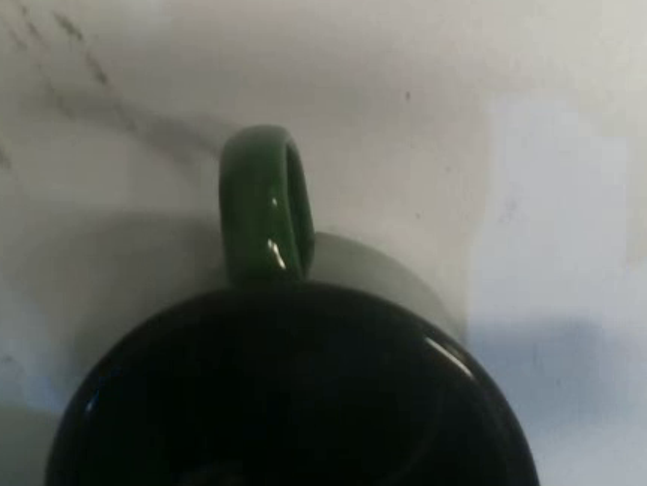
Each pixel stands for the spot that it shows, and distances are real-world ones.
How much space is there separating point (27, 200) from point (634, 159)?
0.507 feet

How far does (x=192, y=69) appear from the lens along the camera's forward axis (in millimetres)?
227

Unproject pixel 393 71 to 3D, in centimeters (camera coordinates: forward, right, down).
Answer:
(22.6, 1.7, -4.3)

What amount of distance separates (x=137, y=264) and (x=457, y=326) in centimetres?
8.6

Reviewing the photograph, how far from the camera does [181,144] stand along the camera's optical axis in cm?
23.1

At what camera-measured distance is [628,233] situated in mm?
232

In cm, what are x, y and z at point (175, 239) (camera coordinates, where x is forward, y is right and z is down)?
(23.6, -3.9, -0.1)

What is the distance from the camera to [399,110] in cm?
22.7

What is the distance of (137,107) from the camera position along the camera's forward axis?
229 millimetres

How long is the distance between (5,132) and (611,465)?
18.2 cm

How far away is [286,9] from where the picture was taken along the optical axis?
0.223 meters

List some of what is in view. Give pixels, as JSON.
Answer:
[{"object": "mug", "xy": [294, 450]}]

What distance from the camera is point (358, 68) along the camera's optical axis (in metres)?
0.226

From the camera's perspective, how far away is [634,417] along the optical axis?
0.241m

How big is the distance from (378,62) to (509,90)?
1.31 inches
